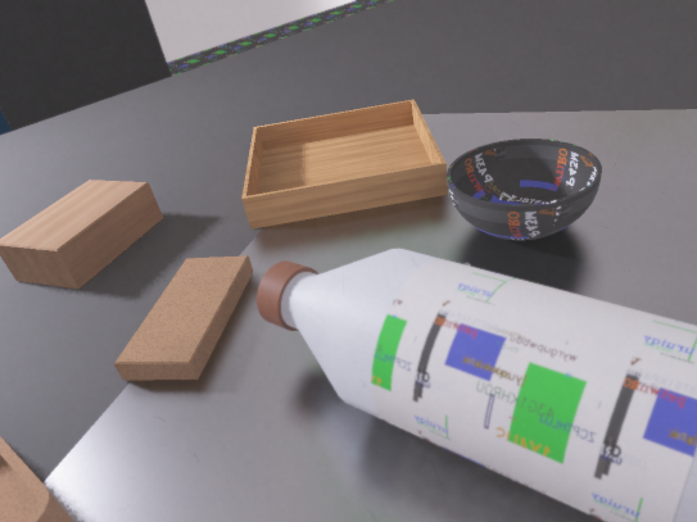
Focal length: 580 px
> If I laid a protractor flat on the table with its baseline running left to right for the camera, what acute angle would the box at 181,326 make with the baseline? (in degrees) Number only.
80
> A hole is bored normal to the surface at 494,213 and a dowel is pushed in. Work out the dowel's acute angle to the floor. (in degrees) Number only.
6
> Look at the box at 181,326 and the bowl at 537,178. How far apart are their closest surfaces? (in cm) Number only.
12.3
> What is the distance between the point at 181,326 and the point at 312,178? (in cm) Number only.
18.2
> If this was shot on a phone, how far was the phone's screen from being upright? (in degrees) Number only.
33
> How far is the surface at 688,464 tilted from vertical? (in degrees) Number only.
38
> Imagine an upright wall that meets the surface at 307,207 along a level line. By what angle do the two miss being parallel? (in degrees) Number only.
0
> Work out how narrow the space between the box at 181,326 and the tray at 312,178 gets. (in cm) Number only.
5.1
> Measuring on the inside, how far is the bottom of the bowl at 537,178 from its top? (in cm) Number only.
3.1
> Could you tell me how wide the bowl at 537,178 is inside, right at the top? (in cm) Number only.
8.1
